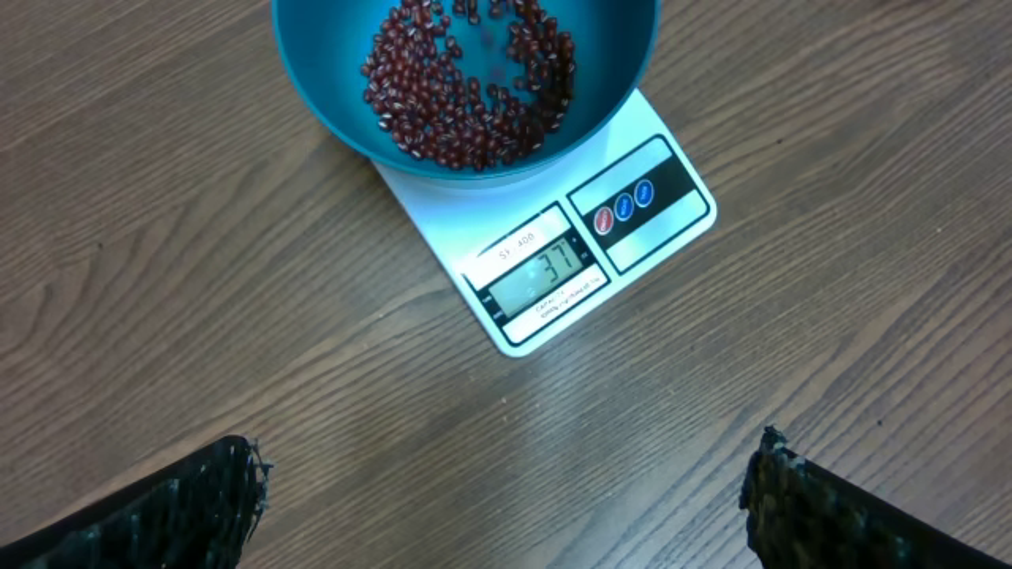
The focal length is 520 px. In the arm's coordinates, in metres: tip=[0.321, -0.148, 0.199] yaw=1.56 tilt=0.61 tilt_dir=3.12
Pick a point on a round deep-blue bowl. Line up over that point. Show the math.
Round deep-blue bowl: at (324, 29)
Going straight down, the gripper lands at: (503, 398)
Error right in the image ≈ -0.089 m
Error up in the image ≈ 0.180 m
Image right, in the arm's axes = (cos(yaw), sin(yaw)) = (cos(1.56), sin(1.56)) = (0.011, 1.000)
Image up, in the arm's axes = (-sin(yaw), cos(yaw)) = (-1.000, 0.011)
Move = error right × image right + error up × image up = -0.089 × (0.011, 1.000) + 0.180 × (-1.000, 0.011) = (-0.181, -0.087) m
Target = tip + move = (0.321, -0.148) + (-0.181, -0.087) = (0.140, -0.235) m
Length of the move = √((-0.181)² + (-0.087)²) = 0.201 m
Lined up to begin with (within 0.02 m)? 0.201 ≥ 0.02, so no
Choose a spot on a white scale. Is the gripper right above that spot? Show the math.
White scale: at (546, 237)
Going straight down, the gripper lands at: (503, 398)
Error right in the image ≈ 0.023 m
Error up in the image ≈ 0.090 m
Image right, in the arm's axes = (cos(yaw), sin(yaw)) = (cos(1.56), sin(1.56)) = (0.011, 1.000)
Image up, in the arm's axes = (-sin(yaw), cos(yaw)) = (-1.000, 0.011)
Move = error right × image right + error up × image up = 0.023 × (0.011, 1.000) + 0.090 × (-1.000, 0.011) = (-0.090, 0.024) m
Target = tip + move = (0.321, -0.148) + (-0.090, 0.024) = (0.231, -0.124) m
Length of the move = √((-0.090)² + 0.024²) = 0.093 m
Lined up (within 0.02 m)? 0.093 ≥ 0.02, so no
